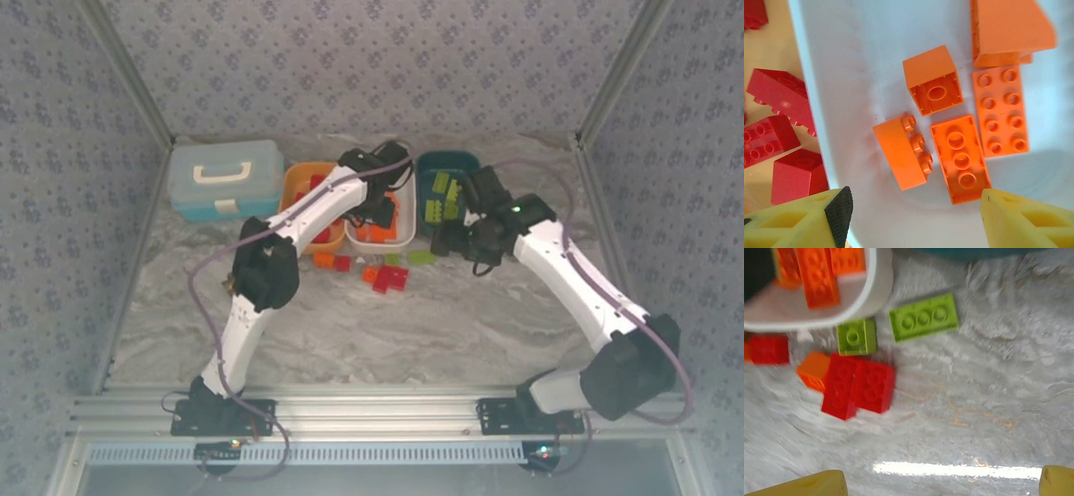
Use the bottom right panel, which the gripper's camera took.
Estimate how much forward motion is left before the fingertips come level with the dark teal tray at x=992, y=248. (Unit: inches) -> Roughly 5.2 inches ahead of the tips.
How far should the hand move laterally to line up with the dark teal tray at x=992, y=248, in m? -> Probably 0.035 metres right.
